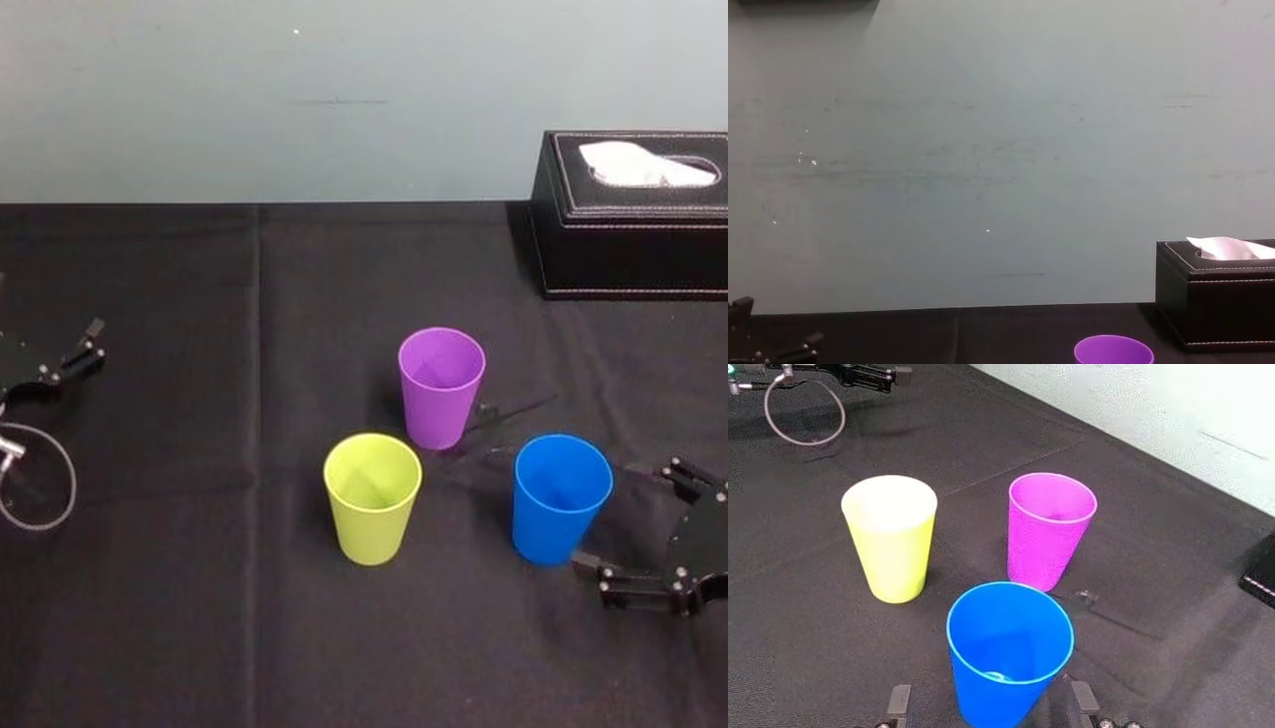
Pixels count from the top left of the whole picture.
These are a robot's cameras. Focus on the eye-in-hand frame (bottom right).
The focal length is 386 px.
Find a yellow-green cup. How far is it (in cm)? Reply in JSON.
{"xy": [891, 539], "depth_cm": 24.3}
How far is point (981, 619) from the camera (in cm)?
23.2
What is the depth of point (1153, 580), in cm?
34.5
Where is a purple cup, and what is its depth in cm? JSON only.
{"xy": [1049, 529], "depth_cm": 26.4}
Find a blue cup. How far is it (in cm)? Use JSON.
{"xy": [1006, 655], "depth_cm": 25.4}
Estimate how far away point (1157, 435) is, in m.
0.76
